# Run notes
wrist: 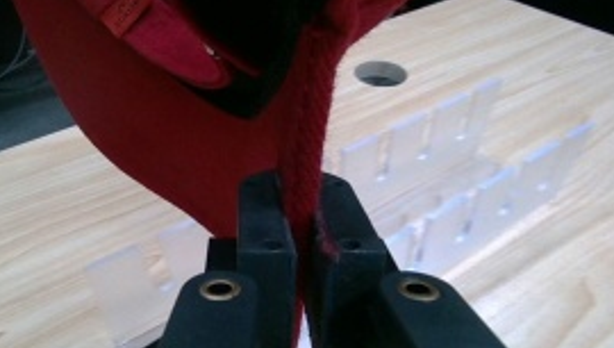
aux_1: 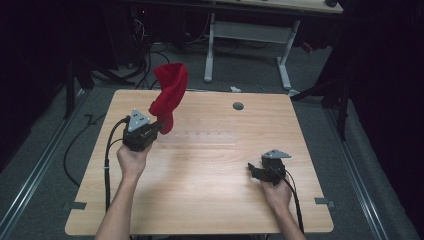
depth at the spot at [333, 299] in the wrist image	8.1 cm.
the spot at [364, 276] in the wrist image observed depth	8.0 cm.
